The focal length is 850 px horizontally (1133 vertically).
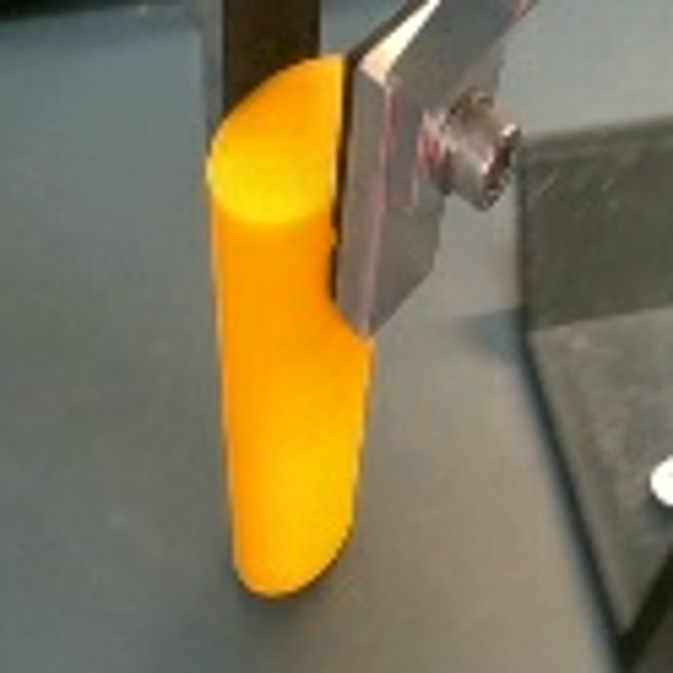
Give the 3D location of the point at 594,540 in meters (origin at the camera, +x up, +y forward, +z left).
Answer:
(-0.038, 0.216, -0.064)

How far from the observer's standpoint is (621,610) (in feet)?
0.680

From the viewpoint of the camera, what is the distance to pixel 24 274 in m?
0.260

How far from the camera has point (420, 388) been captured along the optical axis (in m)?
0.244

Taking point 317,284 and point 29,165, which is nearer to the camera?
point 317,284

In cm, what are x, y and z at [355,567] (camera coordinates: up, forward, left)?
(-4.4, 21.6, -0.5)

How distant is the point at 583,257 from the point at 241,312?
127mm

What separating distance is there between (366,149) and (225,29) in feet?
0.113

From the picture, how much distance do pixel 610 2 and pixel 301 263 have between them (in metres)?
0.235

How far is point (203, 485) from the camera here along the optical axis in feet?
0.742

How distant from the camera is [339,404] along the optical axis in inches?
6.87

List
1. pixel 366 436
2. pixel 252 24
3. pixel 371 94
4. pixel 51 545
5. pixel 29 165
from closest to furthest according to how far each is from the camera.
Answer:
pixel 371 94
pixel 252 24
pixel 51 545
pixel 366 436
pixel 29 165

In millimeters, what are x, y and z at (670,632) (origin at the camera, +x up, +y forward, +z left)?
(-49, 190, -73)

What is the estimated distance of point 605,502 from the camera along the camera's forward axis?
22.1 cm

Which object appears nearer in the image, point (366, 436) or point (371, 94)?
point (371, 94)

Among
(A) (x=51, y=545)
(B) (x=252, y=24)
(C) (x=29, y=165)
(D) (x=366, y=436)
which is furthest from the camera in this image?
(C) (x=29, y=165)

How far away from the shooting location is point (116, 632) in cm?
20.4

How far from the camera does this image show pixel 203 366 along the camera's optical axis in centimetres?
24.5

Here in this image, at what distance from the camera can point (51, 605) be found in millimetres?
207

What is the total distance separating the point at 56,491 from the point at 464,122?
152 mm

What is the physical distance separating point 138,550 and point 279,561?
0.044m

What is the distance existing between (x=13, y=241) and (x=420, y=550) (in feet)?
0.488

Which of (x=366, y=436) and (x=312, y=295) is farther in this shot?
(x=366, y=436)
